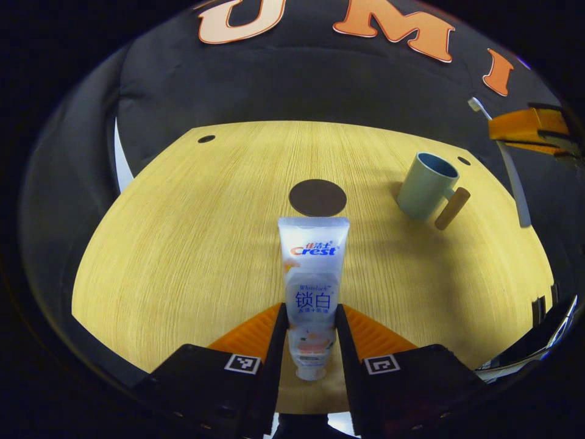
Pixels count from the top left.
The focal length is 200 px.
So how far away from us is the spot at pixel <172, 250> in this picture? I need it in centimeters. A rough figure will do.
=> Roughly 25 centimeters from the viewpoint.
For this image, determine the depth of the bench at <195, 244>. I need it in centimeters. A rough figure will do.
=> The camera is 26 centimeters from the bench at <195, 244>.
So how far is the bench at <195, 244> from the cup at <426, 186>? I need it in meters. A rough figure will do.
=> 0.35 meters or so.
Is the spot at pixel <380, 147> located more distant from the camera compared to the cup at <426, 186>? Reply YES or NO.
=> YES.
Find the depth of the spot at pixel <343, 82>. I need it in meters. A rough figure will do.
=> It's about 0.42 meters away.
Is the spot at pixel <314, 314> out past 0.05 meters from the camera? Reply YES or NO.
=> YES.
